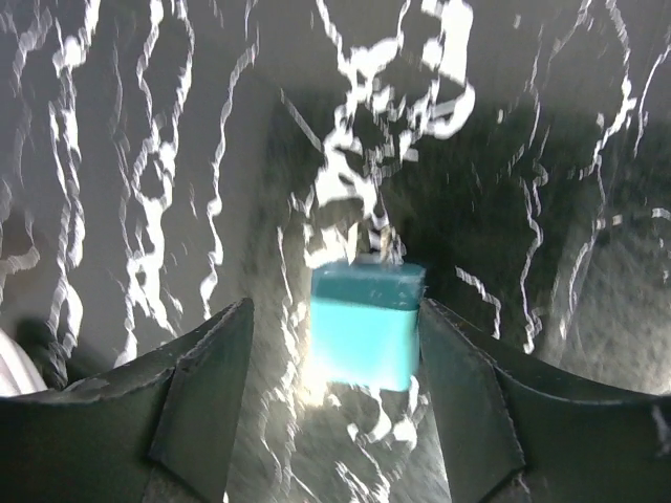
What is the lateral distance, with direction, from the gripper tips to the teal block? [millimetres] 11 mm right, roughly.
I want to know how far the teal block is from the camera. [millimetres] I'd estimate 149 mm.
